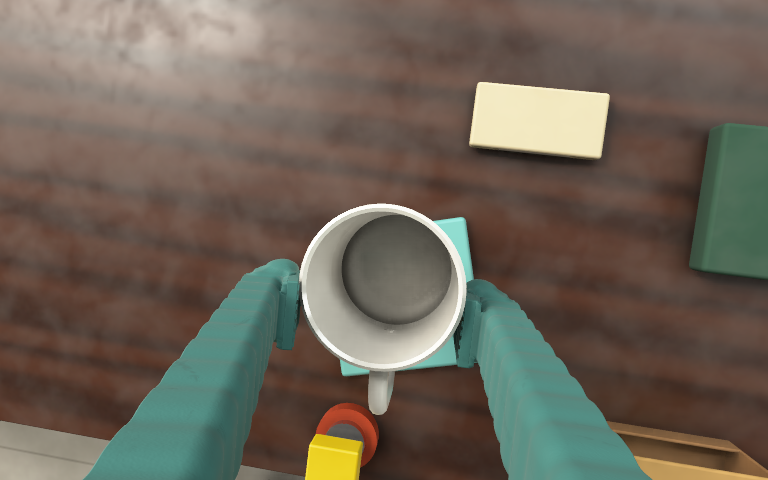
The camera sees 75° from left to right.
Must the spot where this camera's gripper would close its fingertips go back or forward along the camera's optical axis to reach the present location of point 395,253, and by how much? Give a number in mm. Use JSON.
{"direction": "forward", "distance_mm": 51}

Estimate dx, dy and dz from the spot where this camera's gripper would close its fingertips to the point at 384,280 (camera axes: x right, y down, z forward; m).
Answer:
(0.004, -0.014, 0.053)

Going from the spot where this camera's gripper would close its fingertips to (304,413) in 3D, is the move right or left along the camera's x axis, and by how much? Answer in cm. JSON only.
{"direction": "left", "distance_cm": 7.1}

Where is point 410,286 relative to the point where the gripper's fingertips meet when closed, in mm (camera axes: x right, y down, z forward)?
(22, -10, 51)

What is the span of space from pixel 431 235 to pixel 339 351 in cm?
11.6

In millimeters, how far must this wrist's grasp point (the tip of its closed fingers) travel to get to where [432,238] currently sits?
74

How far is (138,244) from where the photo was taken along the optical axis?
479 mm

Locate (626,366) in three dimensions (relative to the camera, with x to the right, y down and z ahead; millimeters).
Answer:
(210, 110, 432)

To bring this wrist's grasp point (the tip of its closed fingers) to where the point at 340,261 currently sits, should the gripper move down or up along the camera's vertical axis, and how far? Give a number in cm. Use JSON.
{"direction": "up", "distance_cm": 2.7}

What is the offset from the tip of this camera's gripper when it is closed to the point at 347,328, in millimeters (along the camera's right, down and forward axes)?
(-19, 12, 7)

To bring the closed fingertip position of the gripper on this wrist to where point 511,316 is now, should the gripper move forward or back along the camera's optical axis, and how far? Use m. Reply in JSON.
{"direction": "back", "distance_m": 0.050}

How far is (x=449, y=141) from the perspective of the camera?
1.451ft

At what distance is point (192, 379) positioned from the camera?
5.18 inches

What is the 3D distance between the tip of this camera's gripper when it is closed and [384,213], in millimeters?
59

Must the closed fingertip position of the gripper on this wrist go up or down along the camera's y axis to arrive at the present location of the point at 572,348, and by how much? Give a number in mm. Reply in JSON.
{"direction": "down", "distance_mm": 53}

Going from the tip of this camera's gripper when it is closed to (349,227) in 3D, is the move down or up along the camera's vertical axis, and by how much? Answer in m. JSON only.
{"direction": "up", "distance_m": 0.050}

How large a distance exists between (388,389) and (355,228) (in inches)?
4.20

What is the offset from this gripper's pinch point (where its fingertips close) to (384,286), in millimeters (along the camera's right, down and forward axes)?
(4, -9, 53)

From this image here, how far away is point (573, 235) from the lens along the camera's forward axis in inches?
17.05

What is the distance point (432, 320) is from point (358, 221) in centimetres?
8.1
